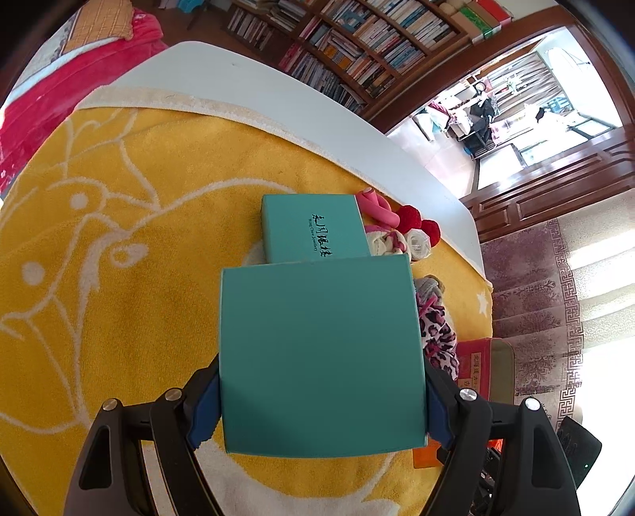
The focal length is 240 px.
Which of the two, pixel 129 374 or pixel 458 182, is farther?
pixel 458 182

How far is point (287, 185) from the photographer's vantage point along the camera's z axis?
0.234 m

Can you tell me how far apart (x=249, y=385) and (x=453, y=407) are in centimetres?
7.4

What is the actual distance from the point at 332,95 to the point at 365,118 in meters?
0.274

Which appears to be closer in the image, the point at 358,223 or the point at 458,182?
the point at 358,223

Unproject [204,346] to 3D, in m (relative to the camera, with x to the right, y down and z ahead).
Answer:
(-0.083, 0.047, 0.155)

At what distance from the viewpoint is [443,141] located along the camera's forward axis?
277.7cm

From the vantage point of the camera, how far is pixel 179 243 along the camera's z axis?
6.41 inches

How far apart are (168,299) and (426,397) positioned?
0.167 meters

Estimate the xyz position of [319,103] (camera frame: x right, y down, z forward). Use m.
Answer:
(-0.004, -0.287, 0.324)

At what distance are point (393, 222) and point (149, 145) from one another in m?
0.275

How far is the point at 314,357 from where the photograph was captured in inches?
3.35

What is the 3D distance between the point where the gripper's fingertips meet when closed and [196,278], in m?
0.105

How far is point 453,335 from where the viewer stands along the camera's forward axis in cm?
25.2

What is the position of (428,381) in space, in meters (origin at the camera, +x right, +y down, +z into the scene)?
(0.041, 0.039, 0.082)

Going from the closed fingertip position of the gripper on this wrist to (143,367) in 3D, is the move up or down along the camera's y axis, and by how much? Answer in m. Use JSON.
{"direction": "down", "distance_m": 0.025}

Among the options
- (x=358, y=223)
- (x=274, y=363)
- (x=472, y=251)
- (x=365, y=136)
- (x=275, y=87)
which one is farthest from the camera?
(x=472, y=251)

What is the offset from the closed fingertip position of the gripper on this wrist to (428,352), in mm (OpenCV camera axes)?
(123, 49, 122)

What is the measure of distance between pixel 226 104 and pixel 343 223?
193 mm

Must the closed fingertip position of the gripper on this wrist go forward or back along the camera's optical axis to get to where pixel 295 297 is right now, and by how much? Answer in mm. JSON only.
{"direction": "back", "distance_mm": 38}

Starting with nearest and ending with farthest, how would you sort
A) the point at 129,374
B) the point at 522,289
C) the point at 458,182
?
the point at 129,374
the point at 522,289
the point at 458,182

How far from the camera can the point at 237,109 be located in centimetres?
21.1

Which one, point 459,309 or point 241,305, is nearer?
point 241,305

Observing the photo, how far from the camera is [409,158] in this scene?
429mm

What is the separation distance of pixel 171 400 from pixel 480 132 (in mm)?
4825

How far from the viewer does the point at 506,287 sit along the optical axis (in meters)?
0.713

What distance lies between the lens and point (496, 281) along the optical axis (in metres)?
0.757
